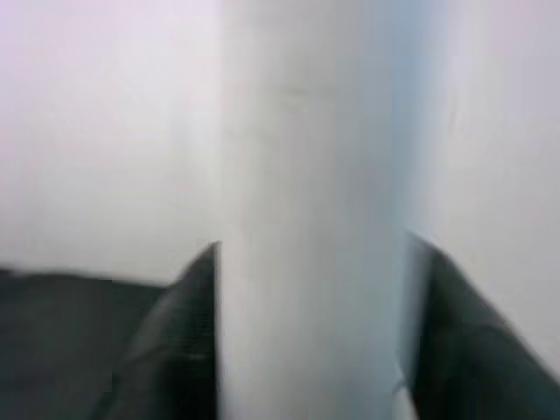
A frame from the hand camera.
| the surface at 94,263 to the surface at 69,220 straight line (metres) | 0.11 |
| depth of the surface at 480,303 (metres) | 0.08 |
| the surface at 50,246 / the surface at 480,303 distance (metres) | 0.94 |
